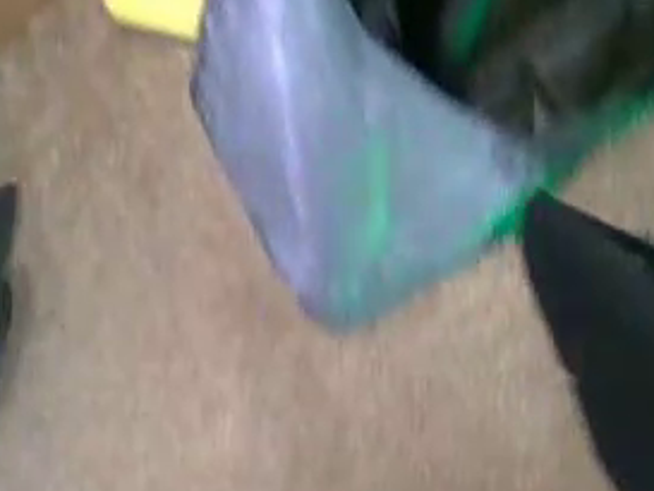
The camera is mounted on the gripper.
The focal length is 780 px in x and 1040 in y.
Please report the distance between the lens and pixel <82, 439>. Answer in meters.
0.431
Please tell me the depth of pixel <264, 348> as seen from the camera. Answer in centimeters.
43.6
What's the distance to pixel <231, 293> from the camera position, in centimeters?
44.2
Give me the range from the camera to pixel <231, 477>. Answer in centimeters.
42.4
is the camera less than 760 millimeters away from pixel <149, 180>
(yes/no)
yes
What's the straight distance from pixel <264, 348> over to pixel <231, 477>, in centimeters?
5.7
